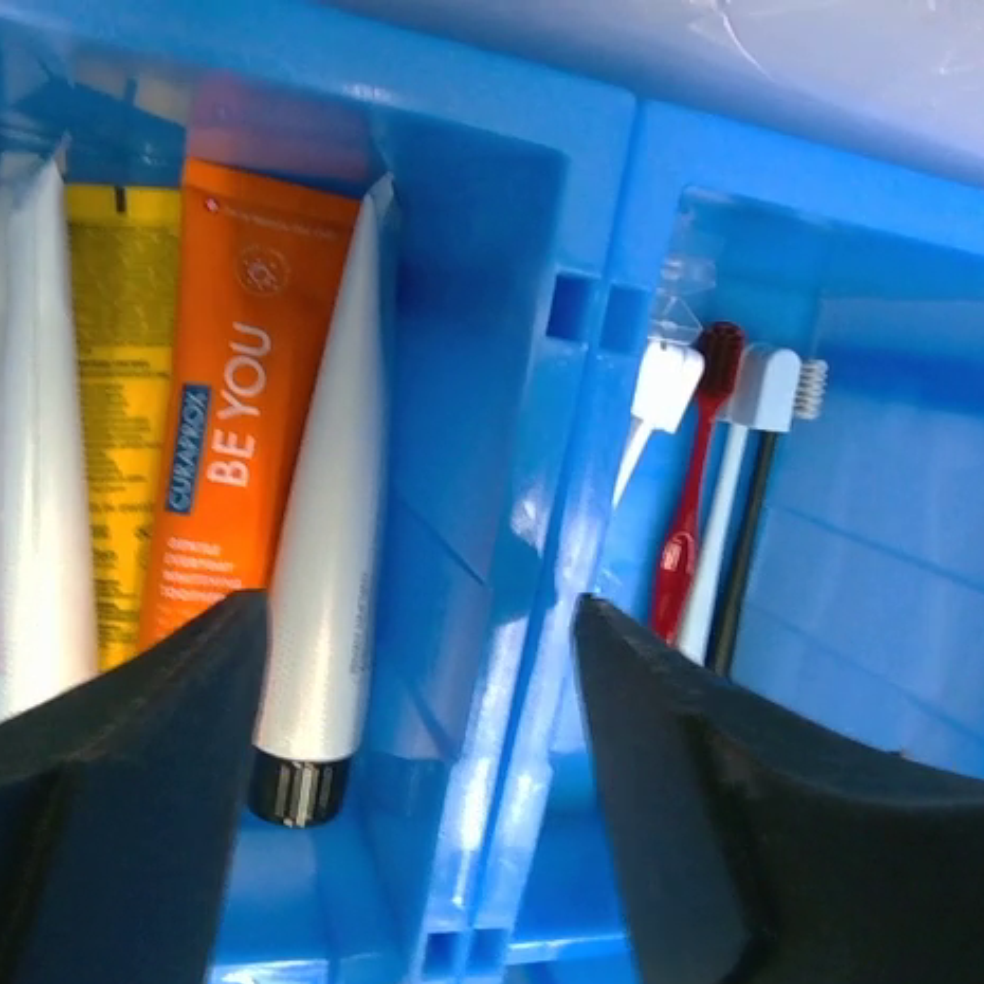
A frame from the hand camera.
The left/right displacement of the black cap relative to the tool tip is 3.1 centimeters left.
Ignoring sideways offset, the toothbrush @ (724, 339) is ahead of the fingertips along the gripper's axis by 13.1 centimeters.
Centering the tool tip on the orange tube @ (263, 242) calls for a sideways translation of 4.1 centimeters left.
